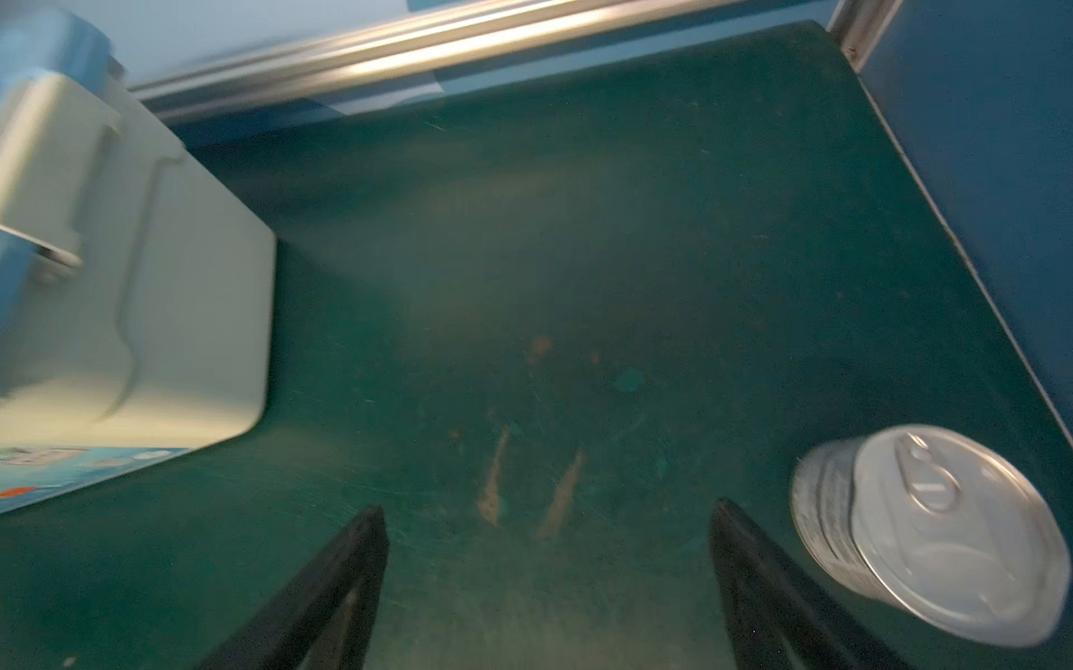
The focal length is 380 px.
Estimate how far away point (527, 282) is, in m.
0.302
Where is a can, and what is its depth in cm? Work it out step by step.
Pixel: (940, 533)
Endpoints: (899, 609), (973, 440)
Size in pixels = sqrt((973 - 899)^2 + (609 - 440)^2) = 184 px
Actual size ≈ 7.7 cm
Distance from the camera = focal length * actual size / size in pixels = 380 * 7.7 / 184 = 15.9 cm
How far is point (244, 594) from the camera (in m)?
0.250
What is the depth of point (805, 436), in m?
0.234
